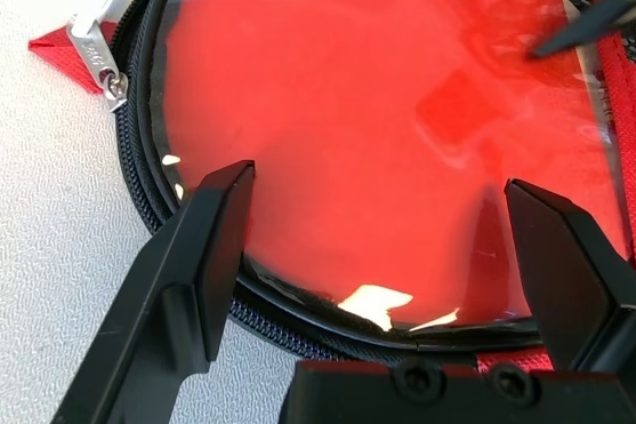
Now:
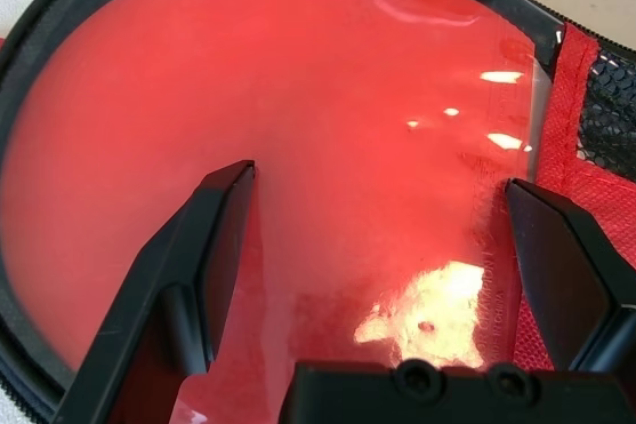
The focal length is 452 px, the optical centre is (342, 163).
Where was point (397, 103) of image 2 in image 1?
[562, 117]
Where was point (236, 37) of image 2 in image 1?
[429, 24]
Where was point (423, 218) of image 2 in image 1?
hidden
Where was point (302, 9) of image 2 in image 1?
[487, 18]
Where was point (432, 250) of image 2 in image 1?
hidden
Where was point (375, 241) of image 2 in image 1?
hidden
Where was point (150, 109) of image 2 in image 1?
[346, 63]
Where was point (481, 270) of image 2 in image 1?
hidden
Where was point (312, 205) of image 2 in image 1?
[481, 183]
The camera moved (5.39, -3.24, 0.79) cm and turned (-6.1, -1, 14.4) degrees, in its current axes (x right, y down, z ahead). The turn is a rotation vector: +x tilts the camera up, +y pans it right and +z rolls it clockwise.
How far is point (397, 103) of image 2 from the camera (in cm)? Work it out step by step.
Match in image 1: (562, 117)
Lens distortion: small
With the camera's turn undone = (562, 117) rotated by (6.1, 1, -14.4) degrees = (552, 11)
Parallax in x = 552 - 397 = 155 px
Pixels from centre = 552 - 342 = 210 px
Depth = (focal length * move right - pixels from centre * move ahead) / parallax = (452 * 5.39 - 210 * 0.79) / 155 = (2436.28 - 165.9) / 155 = 2270.38 / 155 = 14.6 cm
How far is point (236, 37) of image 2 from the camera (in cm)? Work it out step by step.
Match in image 1: (429, 24)
Lens distortion: small
With the camera's turn undone = (429, 24) rotated by (6.1, 1, -14.4) degrees = (396, -50)
Parallax in x = 396 - 236 = 160 px
Pixels from centre = 396 - 342 = 54 px
Depth = (focal length * move right - pixels from centre * move ahead) / parallax = (452 * 5.39 - 54 * 0.79) / 160 = (2436.28 - 42.66) / 160 = 2393.62 / 160 = 15.0 cm
